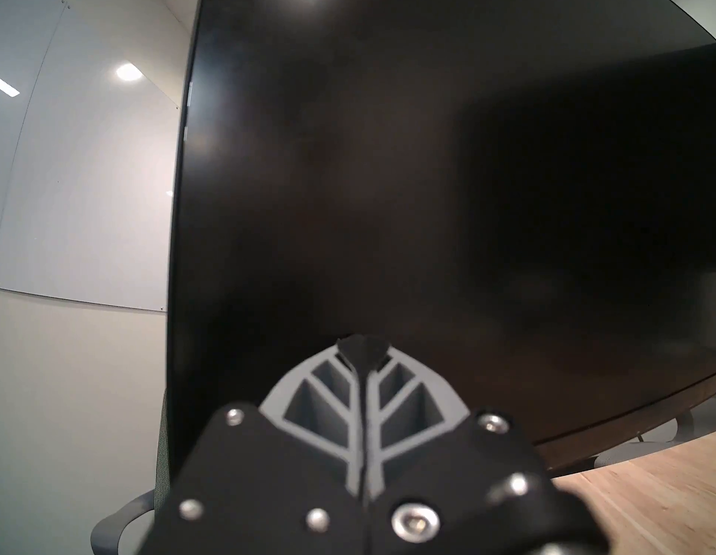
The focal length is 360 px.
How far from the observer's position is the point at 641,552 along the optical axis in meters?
0.32

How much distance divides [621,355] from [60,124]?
70.47 inches

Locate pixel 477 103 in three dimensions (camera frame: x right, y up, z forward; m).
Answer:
(0.061, 0.087, 0.171)

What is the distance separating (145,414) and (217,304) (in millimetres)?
1752

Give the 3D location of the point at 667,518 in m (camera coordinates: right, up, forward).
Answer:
(0.388, -0.312, 0.363)

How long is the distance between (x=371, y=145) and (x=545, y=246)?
0.330 ft

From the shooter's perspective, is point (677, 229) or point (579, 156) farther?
point (677, 229)

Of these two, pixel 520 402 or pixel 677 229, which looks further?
pixel 677 229

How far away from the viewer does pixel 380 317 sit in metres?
0.15

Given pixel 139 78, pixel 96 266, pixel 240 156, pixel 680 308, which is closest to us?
pixel 240 156

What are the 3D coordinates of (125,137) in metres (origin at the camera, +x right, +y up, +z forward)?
(-1.122, 0.657, 1.584)

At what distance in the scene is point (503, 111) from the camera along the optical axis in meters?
0.17

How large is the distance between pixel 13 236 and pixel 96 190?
44.7 cm

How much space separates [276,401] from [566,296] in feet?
0.50

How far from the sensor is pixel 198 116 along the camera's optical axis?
0.433 ft

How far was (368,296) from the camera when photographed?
14.7cm

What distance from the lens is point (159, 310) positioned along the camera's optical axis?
1.74 meters

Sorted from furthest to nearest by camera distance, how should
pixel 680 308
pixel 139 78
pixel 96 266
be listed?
pixel 139 78, pixel 96 266, pixel 680 308

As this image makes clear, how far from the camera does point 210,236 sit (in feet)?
0.43

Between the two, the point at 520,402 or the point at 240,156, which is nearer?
the point at 240,156

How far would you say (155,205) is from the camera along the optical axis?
5.832 feet

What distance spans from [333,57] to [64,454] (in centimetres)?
155.7

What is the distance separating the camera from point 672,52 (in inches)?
9.04
